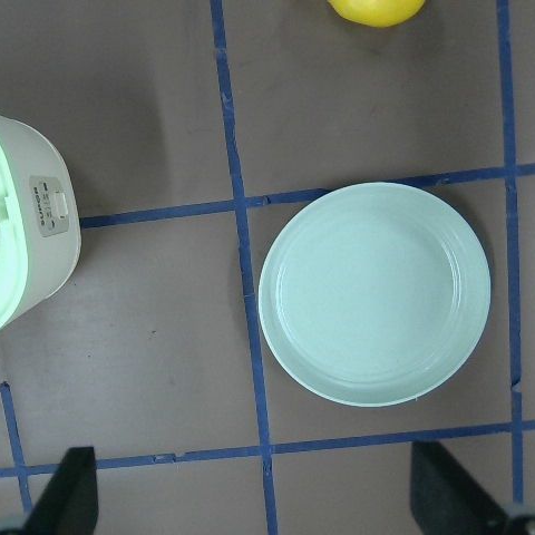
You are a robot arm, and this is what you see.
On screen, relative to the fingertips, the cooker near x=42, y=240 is higher.
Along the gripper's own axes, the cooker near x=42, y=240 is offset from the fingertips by 128mm left, 54mm up and 203mm forward.
